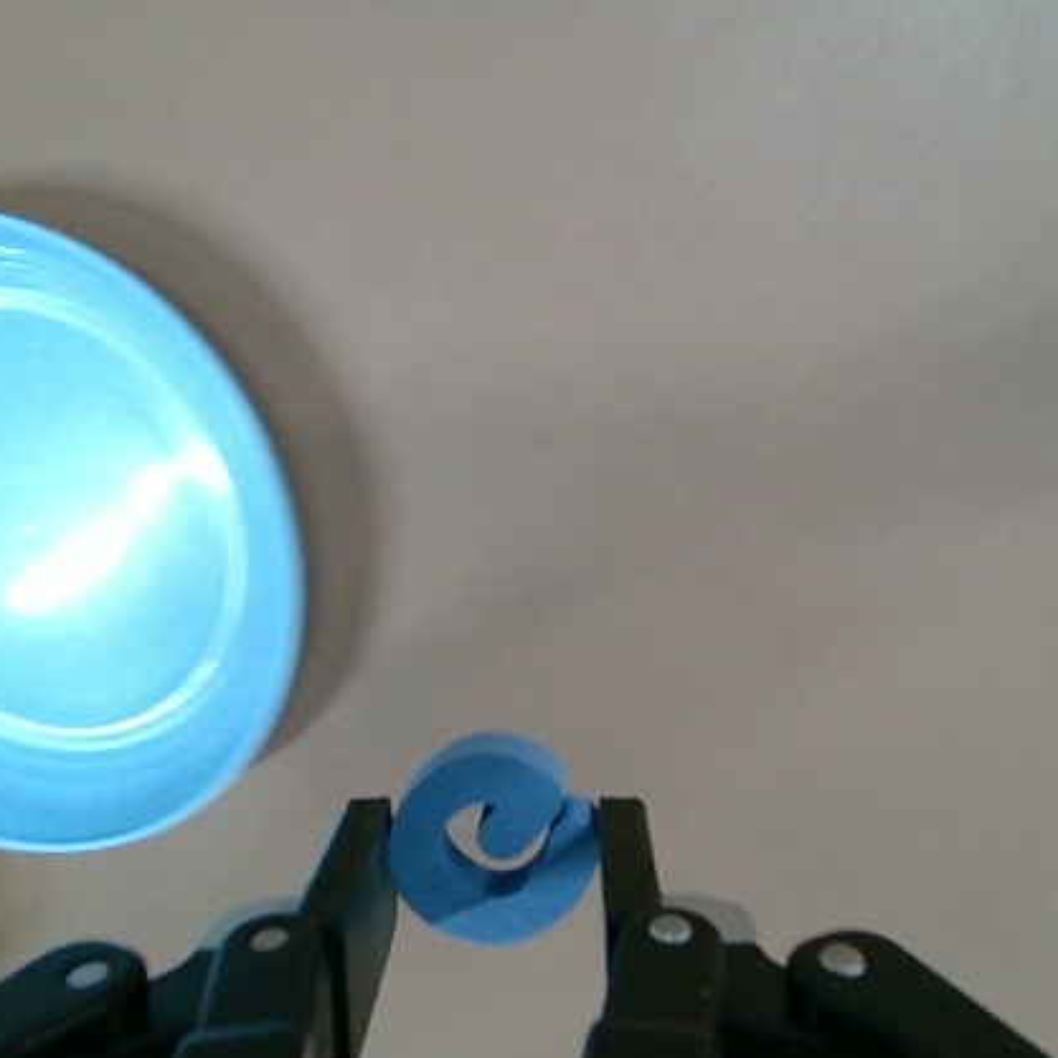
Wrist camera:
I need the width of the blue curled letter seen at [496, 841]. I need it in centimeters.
Best guess: 3.1 centimeters.
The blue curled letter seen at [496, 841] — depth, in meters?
Somewhere near 0.147 meters.
